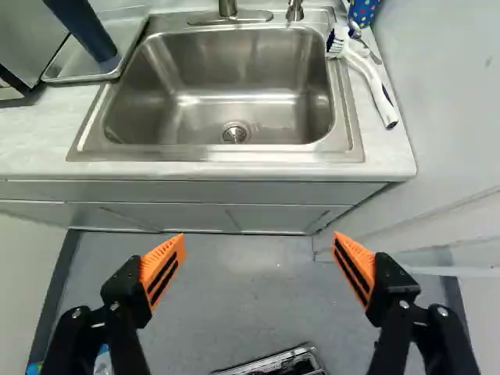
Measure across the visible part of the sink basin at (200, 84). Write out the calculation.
Real size ≈ 60.4 cm
Opposite edges: (105, 84), (347, 85)
Size in the image = √((347 − 105)² + (85 − 84)²) = 242 px
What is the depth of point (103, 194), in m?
0.49
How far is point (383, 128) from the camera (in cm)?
38.5
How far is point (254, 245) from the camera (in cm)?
115.1
